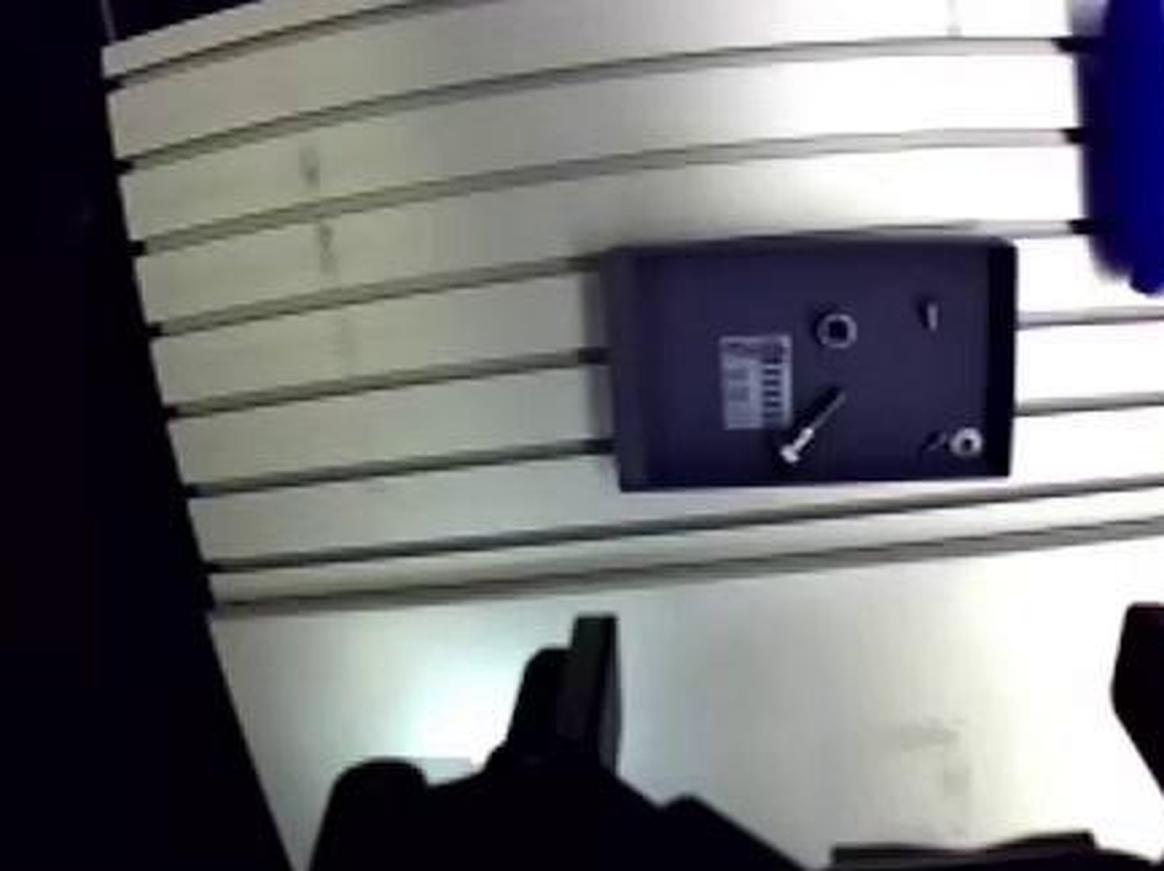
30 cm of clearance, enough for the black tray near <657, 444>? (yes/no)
yes
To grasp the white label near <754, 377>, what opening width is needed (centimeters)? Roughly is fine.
4 cm
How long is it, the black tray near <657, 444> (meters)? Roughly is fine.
0.21 m
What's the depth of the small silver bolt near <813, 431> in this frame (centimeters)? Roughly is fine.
54 cm
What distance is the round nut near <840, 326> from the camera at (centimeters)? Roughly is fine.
53 cm
